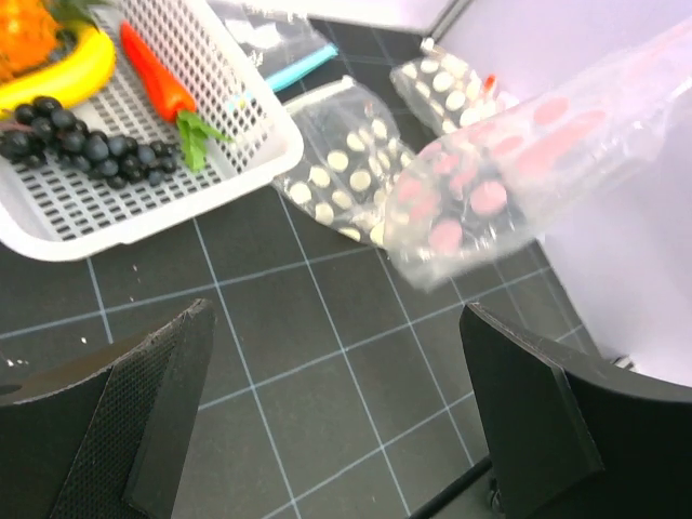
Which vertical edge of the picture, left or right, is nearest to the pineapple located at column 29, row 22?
left
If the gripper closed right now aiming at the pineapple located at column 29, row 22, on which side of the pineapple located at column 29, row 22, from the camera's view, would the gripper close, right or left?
right
